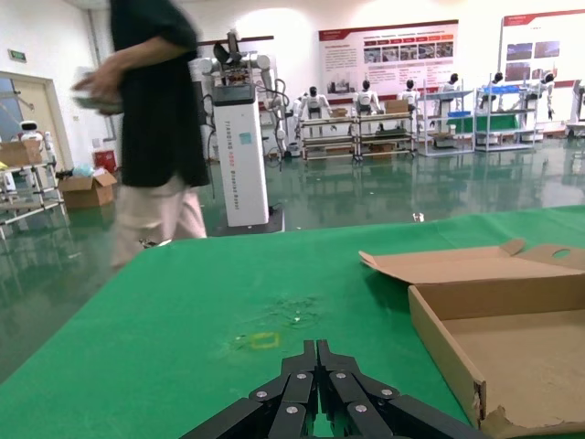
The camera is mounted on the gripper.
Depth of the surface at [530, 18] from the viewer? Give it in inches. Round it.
about 236 in
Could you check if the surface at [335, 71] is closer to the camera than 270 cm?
nope
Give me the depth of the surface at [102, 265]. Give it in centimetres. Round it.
about 295 cm
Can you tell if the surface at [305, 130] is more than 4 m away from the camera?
yep
